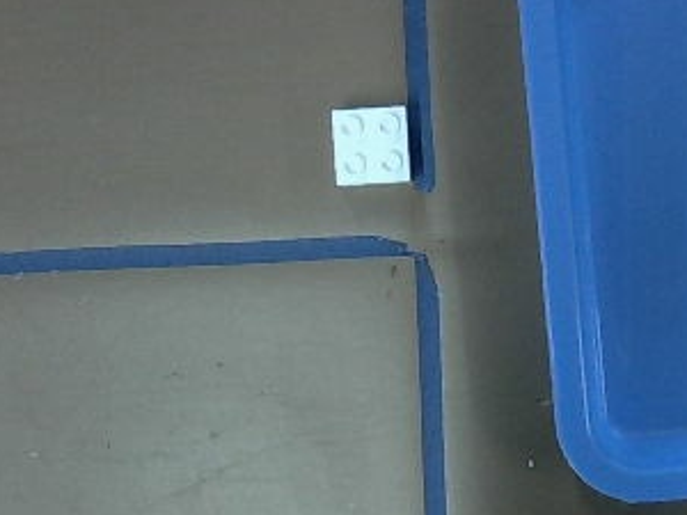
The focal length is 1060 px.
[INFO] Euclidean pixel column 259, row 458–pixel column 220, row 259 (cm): 9.3
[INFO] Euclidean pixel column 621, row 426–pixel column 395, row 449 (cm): 10.4
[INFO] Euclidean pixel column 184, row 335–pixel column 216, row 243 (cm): 4.5
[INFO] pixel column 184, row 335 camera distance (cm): 49.3
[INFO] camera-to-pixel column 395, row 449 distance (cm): 48.3
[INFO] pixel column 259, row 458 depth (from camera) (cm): 49.0
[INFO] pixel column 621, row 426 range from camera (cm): 46.9
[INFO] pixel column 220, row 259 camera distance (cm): 49.0
